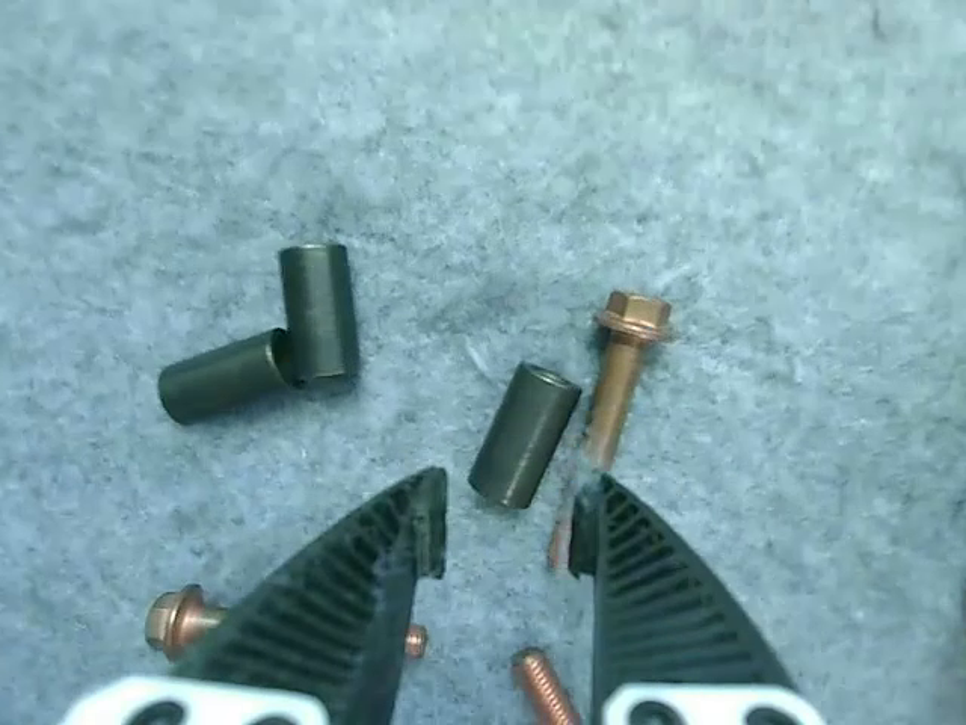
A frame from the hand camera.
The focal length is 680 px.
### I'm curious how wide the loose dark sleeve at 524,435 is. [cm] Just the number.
1.7

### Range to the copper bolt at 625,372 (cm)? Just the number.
16.8

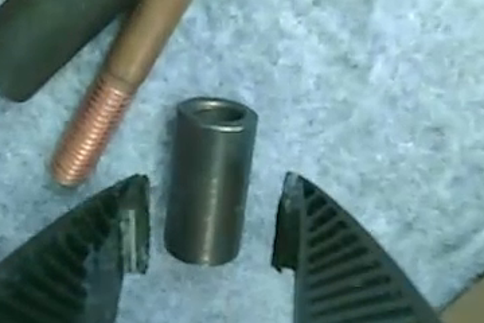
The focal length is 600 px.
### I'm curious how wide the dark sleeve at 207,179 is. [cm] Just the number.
1.7

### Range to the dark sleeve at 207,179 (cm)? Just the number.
12.9

